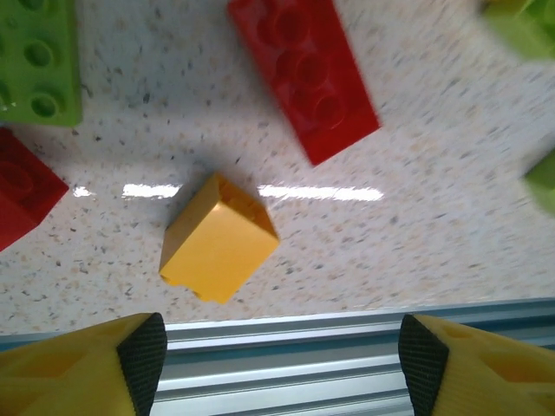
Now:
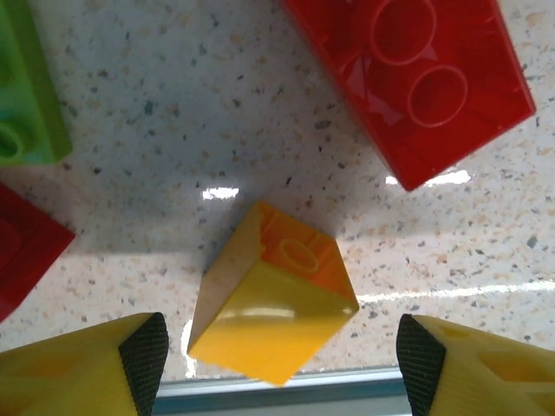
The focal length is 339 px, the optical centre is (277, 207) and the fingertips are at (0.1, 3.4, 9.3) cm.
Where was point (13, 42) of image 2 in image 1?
[66, 41]
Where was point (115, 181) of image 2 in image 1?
[111, 148]
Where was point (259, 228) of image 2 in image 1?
[218, 186]
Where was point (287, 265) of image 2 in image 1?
[237, 210]
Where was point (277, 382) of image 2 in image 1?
[222, 300]
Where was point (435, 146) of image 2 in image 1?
[329, 140]
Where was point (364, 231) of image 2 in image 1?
[286, 204]
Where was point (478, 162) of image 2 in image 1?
[359, 161]
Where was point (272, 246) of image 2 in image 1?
[226, 199]
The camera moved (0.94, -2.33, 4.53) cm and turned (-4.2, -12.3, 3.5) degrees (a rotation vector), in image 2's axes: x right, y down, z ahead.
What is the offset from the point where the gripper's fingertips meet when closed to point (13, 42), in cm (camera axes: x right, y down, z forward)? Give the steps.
In image 1: (66, 41)
Lens distortion: small
Without the rotation = (66, 41) rotated by (4.2, 12.3, -3.5) degrees = (142, 39)
Disparity in x = 142 - 13 = 129 px
Pixels from centre = 142 - 277 = -135 px
Depth = (focal length * move right - pixels from centre * move ahead) / disparity = (339 * 0.94 - (-135) * 4.53) / 129 = (318.66 - (-611.55)) / 129 = 930.21 / 129 = 7.2 cm
Right of the camera = (x - centre x) * depth / focal length = (13 - 277) * 7.2 / 339 = -5.6 cm
Down from the camera = (y - centre y) * depth / focal length = (42 - 207) * 7.2 / 339 = -3.5 cm
From the fingertips = (right, down, depth) - fingertips = (-5.6, -3.5, 7.2) - (0.1, 3.4, 9.3) = (-5.7, -6.9, -2.1) cm
Would closing now pinch that exact spot? no
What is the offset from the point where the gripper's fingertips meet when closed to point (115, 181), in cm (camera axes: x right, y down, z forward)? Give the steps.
In image 1: (111, 148)
Lens distortion: small
Without the rotation = (111, 148) rotated by (4.2, 12.3, -3.5) degrees = (188, 135)
Disparity in x = 188 - 115 = 73 px
Pixels from centre = 188 - 277 = -89 px
Depth = (focal length * move right - pixels from centre * move ahead) / disparity = (339 * 0.94 - (-89) * 4.53) / 73 = (318.66 - (-403.17)) / 73 = 721.83 / 73 = 9.9 cm
Right of the camera = (x - centre x) * depth / focal length = (115 - 277) * 9.9 / 339 = -4.7 cm
Down from the camera = (y - centre y) * depth / focal length = (181 - 207) * 9.9 / 339 = -0.8 cm
From the fingertips = (right, down, depth) - fingertips = (-4.7, -0.8, 9.9) - (0.1, 3.4, 9.3) = (-4.8, -4.2, 0.6) cm
Would closing now pinch that exact spot? no
